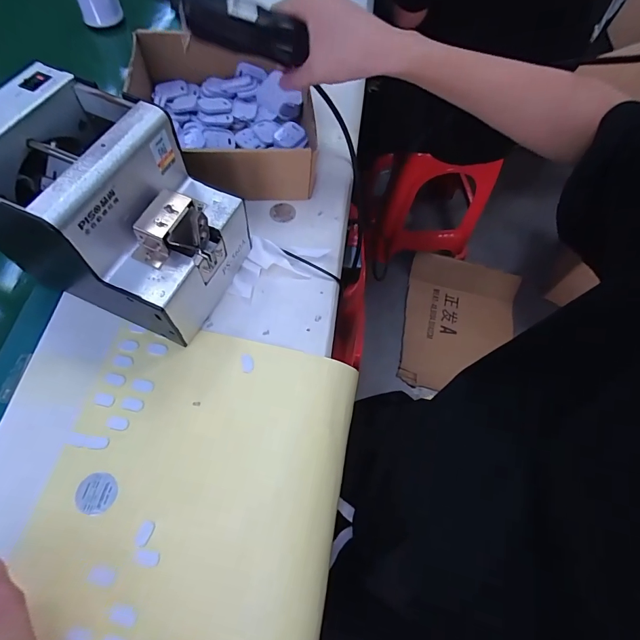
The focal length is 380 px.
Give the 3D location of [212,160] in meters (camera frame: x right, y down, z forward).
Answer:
(-0.108, -0.160, 0.383)

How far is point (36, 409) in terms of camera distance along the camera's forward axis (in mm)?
329

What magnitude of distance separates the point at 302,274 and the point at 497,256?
126.4cm

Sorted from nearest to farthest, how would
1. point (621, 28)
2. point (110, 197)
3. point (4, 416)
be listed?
1. point (110, 197)
2. point (4, 416)
3. point (621, 28)

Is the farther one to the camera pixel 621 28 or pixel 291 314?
pixel 621 28

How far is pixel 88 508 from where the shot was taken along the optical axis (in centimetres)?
29.1

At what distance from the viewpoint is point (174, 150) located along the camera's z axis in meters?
0.311

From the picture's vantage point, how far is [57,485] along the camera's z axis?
29.5 centimetres

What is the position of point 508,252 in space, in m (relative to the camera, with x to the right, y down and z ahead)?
(0.708, -0.253, 1.435)

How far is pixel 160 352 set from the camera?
34.9 cm

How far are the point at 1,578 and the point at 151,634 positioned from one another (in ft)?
0.338

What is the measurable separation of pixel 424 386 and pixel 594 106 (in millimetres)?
893

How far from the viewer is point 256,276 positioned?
1.296ft

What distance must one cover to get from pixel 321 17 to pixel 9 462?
0.474m

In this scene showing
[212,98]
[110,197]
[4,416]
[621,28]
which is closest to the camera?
[110,197]

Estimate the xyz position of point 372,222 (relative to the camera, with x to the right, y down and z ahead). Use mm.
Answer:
(166, -309, 1209)

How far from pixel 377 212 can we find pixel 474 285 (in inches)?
16.82

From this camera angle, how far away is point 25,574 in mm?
263

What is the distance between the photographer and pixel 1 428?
318mm

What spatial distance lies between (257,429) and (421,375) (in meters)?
0.907

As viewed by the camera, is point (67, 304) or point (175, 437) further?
point (67, 304)

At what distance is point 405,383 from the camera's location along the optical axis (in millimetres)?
1147
